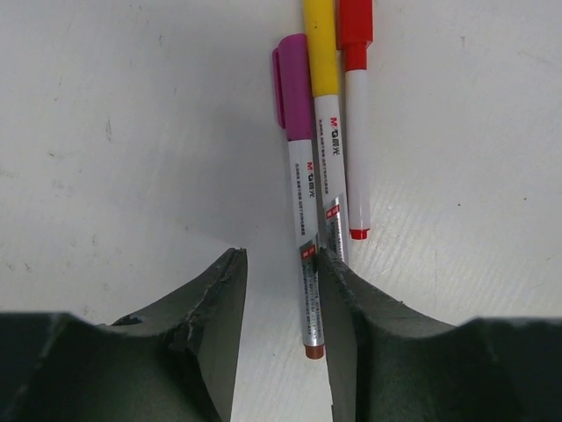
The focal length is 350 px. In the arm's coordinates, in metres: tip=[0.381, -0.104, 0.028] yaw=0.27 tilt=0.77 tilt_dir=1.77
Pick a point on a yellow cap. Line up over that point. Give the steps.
Yellow cap: at (322, 68)
Where the gripper would land: (280, 251)
Error right in the image ~ 0.016 m
Error up in the image ~ 0.077 m
Image right, in the arm's axes = (cos(yaw), sin(yaw)) = (cos(0.27), sin(0.27)) = (0.964, 0.267)
Image up, in the arm's axes = (-sin(yaw), cos(yaw)) = (-0.267, 0.964)
Move = error right * image right + error up * image up = 0.016 * (0.964, 0.267) + 0.077 * (-0.267, 0.964) = (-0.005, 0.079) m
Target = tip + move = (0.381, -0.104) + (-0.005, 0.079) = (0.376, -0.025) m
Length of the move = sqrt((-0.005)**2 + 0.079**2) = 0.079 m
Lined up before moving (within 0.02 m)? 0.079 >= 0.02, so no
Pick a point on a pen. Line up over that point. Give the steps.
Pen: at (290, 56)
Where the gripper would land: (280, 251)
Error right in the image ~ 0.003 m
Error up in the image ~ 0.081 m
Image right, in the arm's axes = (cos(yaw), sin(yaw)) = (cos(0.27), sin(0.27)) = (0.964, 0.267)
Image up, in the arm's axes = (-sin(yaw), cos(yaw)) = (-0.267, 0.964)
Move = error right * image right + error up * image up = 0.003 * (0.964, 0.267) + 0.081 * (-0.267, 0.964) = (-0.019, 0.079) m
Target = tip + move = (0.381, -0.104) + (-0.019, 0.079) = (0.362, -0.025) m
Length of the move = sqrt((-0.019)**2 + 0.079**2) = 0.081 m
Lined up before moving (within 0.02 m)? 0.081 >= 0.02, so no
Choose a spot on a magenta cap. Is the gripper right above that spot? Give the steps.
Magenta cap: at (291, 78)
Where the gripper would land: (280, 251)
Error right in the image ~ 0.004 m
Error up in the image ~ 0.073 m
Image right, in the arm's axes = (cos(yaw), sin(yaw)) = (cos(0.27), sin(0.27)) = (0.964, 0.267)
Image up, in the arm's axes = (-sin(yaw), cos(yaw)) = (-0.267, 0.964)
Move = error right * image right + error up * image up = 0.004 * (0.964, 0.267) + 0.073 * (-0.267, 0.964) = (-0.016, 0.071) m
Target = tip + move = (0.381, -0.104) + (-0.016, 0.071) = (0.365, -0.033) m
Length of the move = sqrt((-0.016)**2 + 0.071**2) = 0.073 m
Lined up (within 0.02 m)? 0.073 >= 0.02, so no
